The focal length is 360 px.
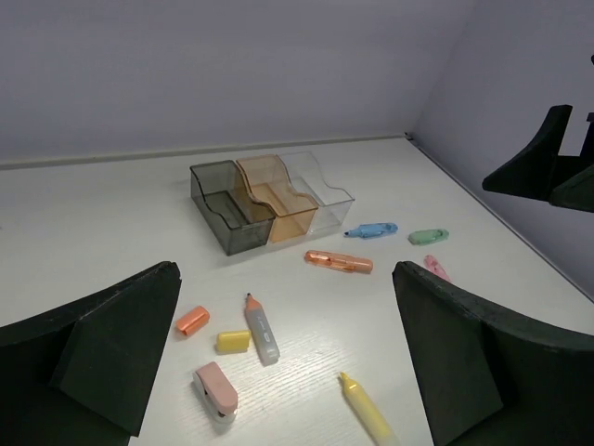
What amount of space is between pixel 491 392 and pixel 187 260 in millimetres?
508

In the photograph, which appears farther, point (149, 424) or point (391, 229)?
point (391, 229)

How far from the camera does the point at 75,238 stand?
0.521 meters

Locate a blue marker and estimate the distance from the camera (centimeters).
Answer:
[371, 229], 67.6 centimeters

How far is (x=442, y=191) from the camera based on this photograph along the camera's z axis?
859 millimetres

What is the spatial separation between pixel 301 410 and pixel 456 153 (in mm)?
793

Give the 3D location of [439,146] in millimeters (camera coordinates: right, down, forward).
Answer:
(387, -226, 1000)

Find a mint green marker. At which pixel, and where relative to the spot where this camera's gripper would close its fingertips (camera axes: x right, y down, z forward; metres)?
(427,237), offset (0.253, 0.002, 0.552)

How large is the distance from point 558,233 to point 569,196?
1.989 feet

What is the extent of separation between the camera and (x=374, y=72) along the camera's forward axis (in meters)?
0.856

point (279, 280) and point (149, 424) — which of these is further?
point (279, 280)

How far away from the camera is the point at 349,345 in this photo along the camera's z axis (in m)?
0.502

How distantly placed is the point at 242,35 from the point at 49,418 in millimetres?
703

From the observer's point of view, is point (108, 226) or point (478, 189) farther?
point (478, 189)

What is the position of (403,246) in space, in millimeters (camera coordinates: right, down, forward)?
(194, 35, 680)

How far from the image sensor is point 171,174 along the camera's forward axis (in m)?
0.673

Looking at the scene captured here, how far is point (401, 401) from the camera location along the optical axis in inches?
18.12

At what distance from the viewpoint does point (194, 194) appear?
62.2 cm

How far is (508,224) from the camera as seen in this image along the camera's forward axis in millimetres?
830
